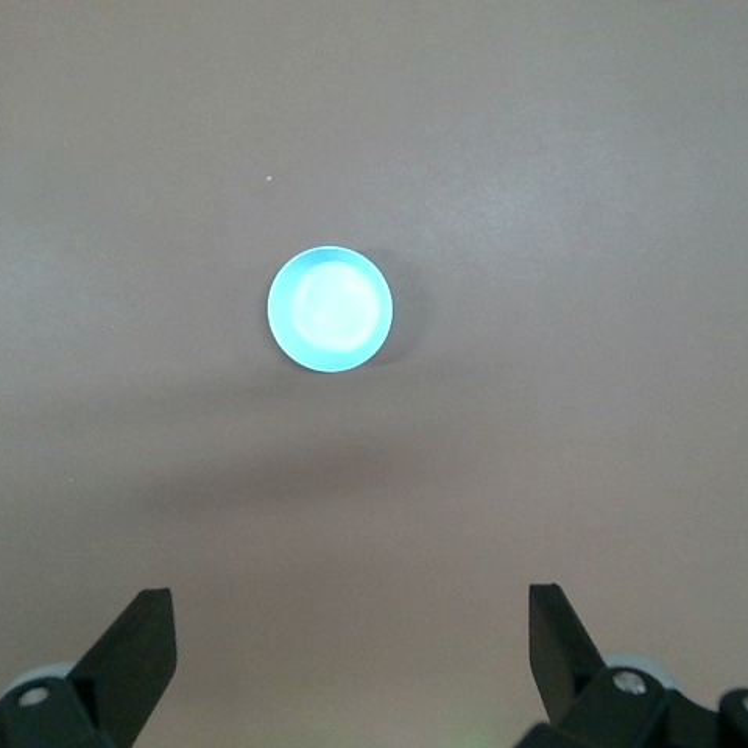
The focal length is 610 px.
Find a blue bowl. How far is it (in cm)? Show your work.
Location: (331, 296)
Edges: (330, 246), (330, 371)
Size in the image = 371 - 246 = 125 px
Real size ~ 12.0 cm
Depth = focal length * real size / size in the image = 610 * 12.0 / 125 = 58.6 cm
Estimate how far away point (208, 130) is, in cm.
58.6
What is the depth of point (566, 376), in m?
0.605
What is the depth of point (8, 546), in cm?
65.7
